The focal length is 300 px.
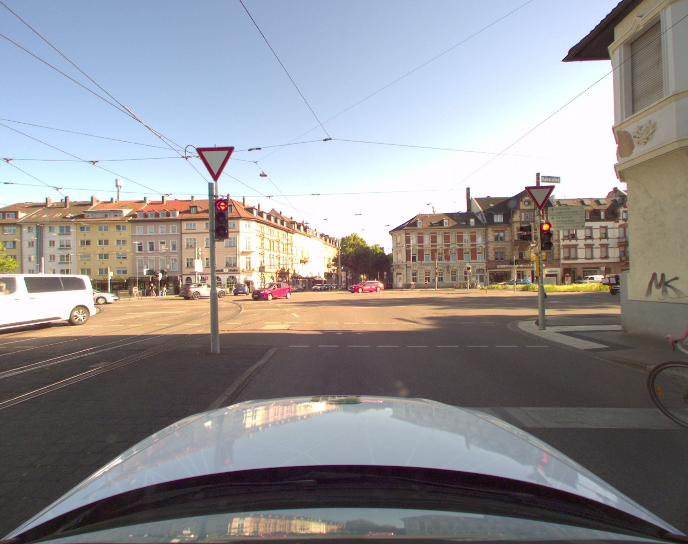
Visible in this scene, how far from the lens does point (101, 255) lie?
56695 millimetres

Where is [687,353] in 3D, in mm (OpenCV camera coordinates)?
(3307, 775, 3053)

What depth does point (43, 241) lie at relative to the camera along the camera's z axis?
5645 cm

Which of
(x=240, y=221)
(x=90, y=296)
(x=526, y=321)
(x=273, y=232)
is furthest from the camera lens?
(x=273, y=232)

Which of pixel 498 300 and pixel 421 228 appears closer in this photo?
pixel 498 300

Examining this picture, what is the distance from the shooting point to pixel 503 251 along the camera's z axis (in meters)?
58.7

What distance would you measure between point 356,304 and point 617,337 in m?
12.6

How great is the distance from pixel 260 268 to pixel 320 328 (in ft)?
169

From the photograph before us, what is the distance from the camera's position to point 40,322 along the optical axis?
9.50 m

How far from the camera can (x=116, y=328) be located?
9863mm

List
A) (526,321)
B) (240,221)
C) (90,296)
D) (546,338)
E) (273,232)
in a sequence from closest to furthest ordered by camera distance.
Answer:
1. (546,338)
2. (526,321)
3. (90,296)
4. (240,221)
5. (273,232)

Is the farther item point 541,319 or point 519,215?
point 519,215

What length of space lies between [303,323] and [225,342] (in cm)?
350

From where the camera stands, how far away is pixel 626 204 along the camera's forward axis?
7789 millimetres

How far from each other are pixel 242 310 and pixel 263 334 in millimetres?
8682

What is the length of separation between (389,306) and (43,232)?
72.9m

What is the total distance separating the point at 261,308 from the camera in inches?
667

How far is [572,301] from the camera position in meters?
19.0

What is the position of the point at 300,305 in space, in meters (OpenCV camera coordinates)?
(-2.79, 2.07, 19.00)

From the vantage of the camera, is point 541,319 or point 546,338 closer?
point 546,338

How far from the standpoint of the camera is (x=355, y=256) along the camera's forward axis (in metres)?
69.8

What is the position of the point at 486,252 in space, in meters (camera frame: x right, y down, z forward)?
(26.69, -3.67, 58.49)

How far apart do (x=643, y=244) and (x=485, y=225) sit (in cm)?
5518
